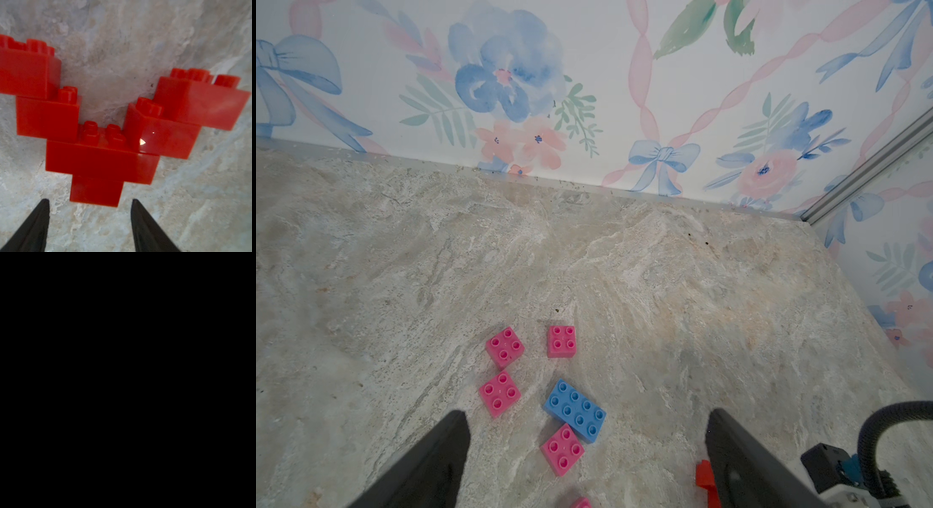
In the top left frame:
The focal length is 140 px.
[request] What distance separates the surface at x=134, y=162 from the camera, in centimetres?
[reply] 8.3 centimetres, roughly.
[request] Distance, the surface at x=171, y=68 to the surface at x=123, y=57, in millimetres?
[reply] About 33 millimetres, straight-line.
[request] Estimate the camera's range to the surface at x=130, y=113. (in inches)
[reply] It's about 3.8 inches away.
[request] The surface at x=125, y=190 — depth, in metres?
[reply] Looks like 0.129 metres.
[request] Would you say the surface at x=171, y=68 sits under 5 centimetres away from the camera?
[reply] No.
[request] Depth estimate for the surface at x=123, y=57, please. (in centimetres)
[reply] The depth is 9.4 centimetres.
